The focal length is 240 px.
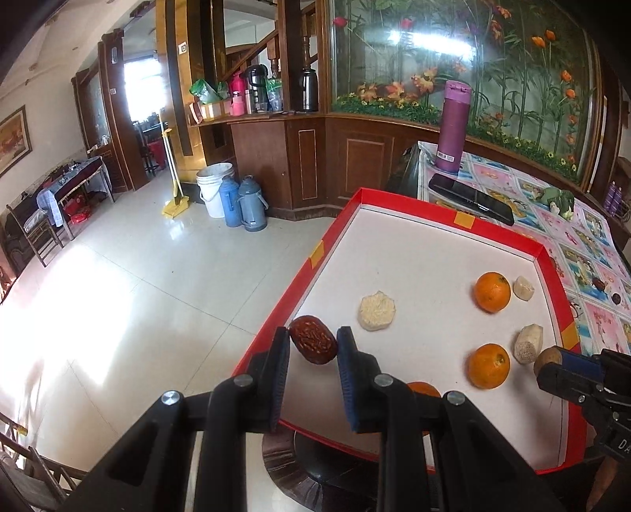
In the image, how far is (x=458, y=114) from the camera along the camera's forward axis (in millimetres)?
367

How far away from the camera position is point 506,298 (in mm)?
153

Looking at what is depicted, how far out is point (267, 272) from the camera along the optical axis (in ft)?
4.378

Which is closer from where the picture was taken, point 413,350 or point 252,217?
point 413,350

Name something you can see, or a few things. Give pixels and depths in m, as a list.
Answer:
- red-rimmed tray [458,219]: 0.246 m
- dark red wrinkled date [314,345]: 0.115 m

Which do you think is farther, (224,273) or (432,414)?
(224,273)

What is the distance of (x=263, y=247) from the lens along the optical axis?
1488 mm

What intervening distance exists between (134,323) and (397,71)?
204.0 cm

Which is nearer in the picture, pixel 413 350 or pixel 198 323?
pixel 413 350

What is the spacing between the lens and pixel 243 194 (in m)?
1.450

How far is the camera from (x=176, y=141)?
1635 mm

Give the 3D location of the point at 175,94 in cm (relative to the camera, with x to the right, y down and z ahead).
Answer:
(-108.9, -141.2, 131.1)

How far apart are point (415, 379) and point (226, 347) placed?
1011 mm

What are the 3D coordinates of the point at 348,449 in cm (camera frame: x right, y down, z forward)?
(1.9, 9.1, 9.8)

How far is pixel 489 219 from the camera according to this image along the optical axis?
31.3cm

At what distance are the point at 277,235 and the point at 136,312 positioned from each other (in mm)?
1032

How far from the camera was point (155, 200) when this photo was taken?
2192 millimetres

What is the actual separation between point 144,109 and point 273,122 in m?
3.003
